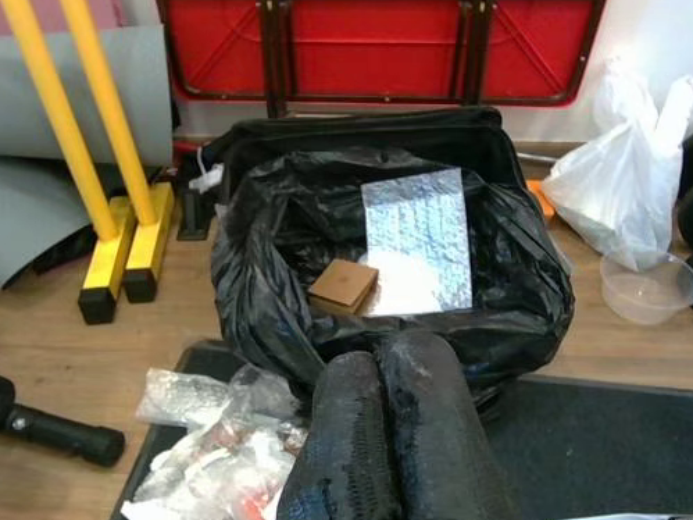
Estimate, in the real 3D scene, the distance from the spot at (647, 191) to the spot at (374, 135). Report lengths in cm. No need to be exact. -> 56 centimetres
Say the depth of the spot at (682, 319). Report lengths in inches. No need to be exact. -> 41 inches
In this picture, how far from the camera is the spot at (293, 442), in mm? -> 821 millimetres
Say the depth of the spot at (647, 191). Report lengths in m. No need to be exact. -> 1.08 metres
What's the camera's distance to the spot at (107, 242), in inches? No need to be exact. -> 45 inches
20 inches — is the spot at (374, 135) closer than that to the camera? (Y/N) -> N
